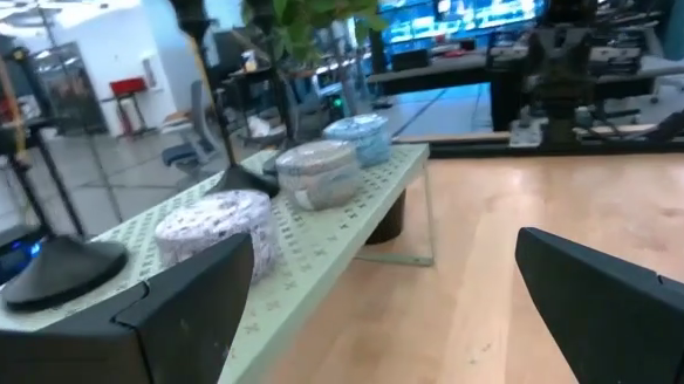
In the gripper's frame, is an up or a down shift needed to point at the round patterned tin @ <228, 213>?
For pointing at the round patterned tin @ <228, 213>, the required vertical shift in the tool frame is down.
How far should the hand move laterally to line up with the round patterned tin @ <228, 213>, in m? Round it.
For the round patterned tin @ <228, 213>: 0.07 meters left.
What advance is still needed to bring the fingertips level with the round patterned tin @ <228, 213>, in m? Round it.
0.08 meters from the fingertips.
